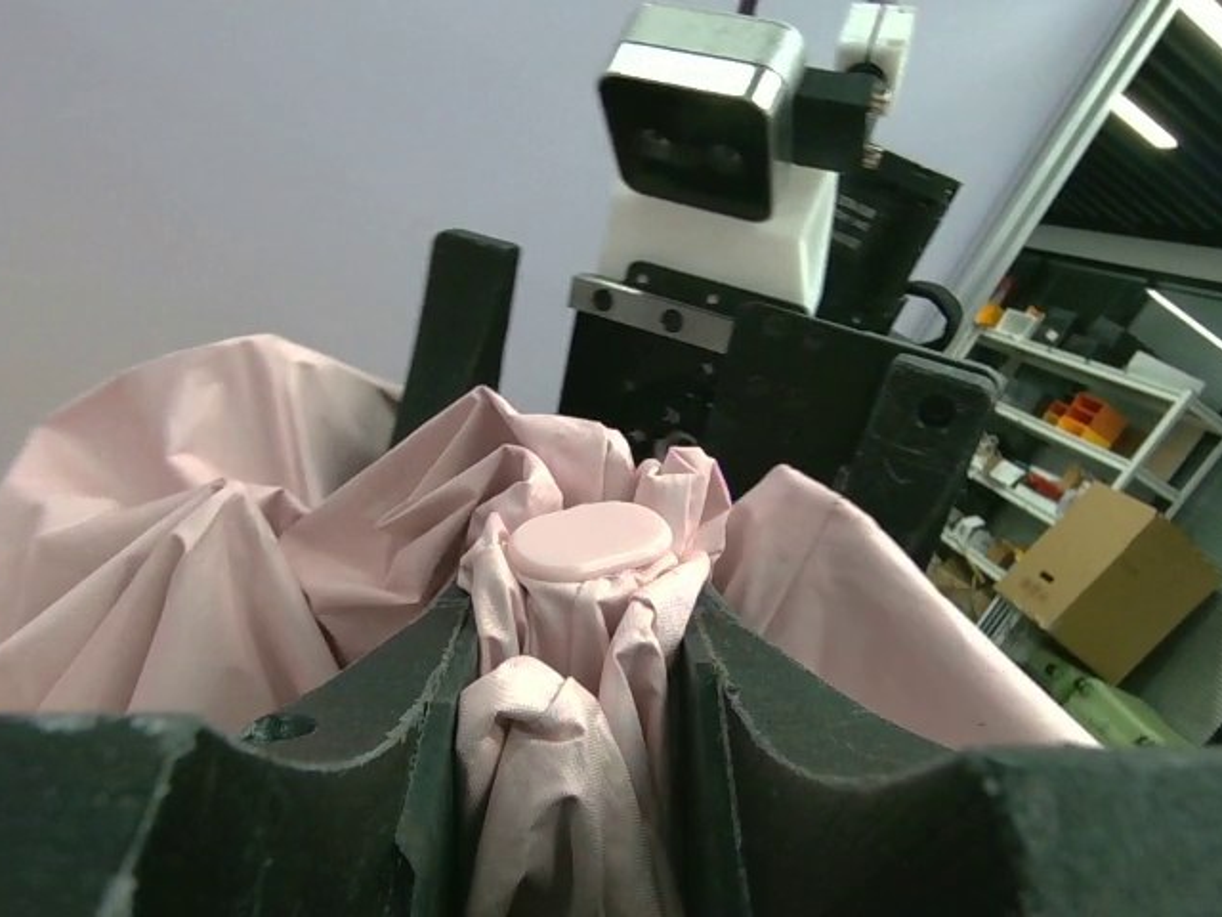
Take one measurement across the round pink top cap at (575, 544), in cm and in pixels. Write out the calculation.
Actual span ≈ 2.4 cm
Edge pixels: (510, 561), (666, 522)
Span in pixels = √((666 − 510)² + (561 − 522)²) = 161 px
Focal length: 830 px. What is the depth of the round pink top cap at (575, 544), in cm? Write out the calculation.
Depth = focal length × actual span ÷ span in pixels = 830 × 2.4 ÷ 161 = 12.4 cm
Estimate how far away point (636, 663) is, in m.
0.098
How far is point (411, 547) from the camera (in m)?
0.145
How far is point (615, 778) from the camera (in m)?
0.090
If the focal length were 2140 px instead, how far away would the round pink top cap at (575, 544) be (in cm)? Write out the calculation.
Depth = focal length × actual span ÷ span in pixels = 2140 × 2.4 ÷ 161 = 31.9 cm
